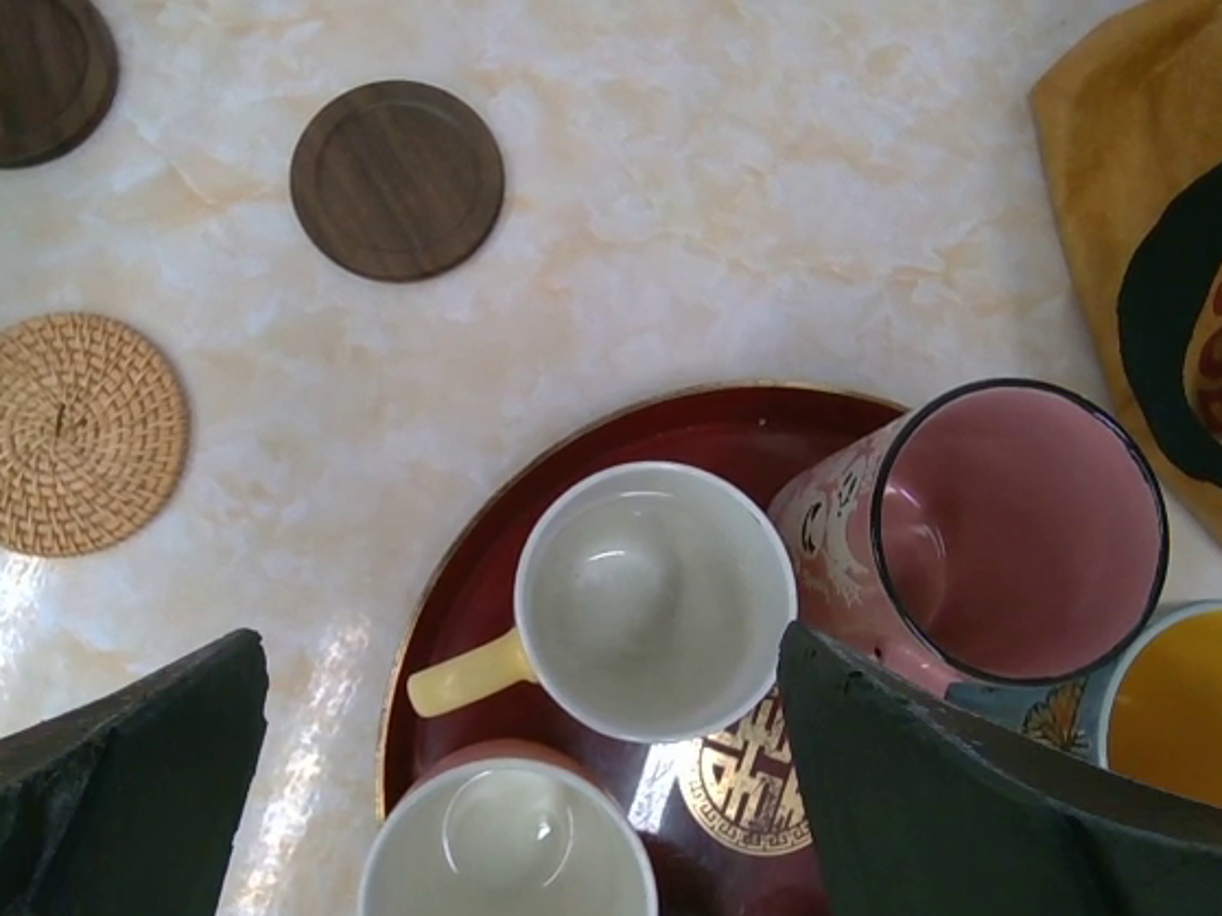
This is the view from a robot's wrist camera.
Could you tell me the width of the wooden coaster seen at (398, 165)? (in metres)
approximately 0.089 m
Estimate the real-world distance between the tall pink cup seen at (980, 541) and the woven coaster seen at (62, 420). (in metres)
approximately 0.363 m
